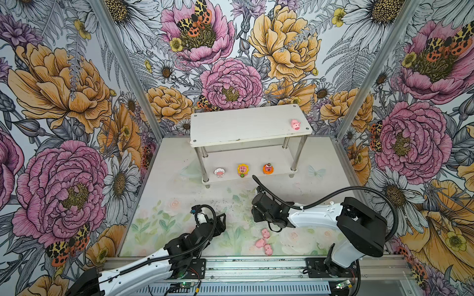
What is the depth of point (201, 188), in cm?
98.6
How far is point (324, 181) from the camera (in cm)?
102.5
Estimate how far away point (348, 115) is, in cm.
113.1
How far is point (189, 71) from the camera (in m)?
0.935
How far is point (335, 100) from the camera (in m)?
1.077
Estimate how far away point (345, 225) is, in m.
0.449
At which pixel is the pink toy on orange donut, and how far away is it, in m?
(268, 169), 0.935 m
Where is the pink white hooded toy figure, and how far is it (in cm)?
(219, 172), 90.9 cm
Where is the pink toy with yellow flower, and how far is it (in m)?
(243, 169), 0.931 m
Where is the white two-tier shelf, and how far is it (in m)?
(267, 142), 1.211 m
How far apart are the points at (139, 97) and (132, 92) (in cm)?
4.9
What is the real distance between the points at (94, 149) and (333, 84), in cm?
114.4
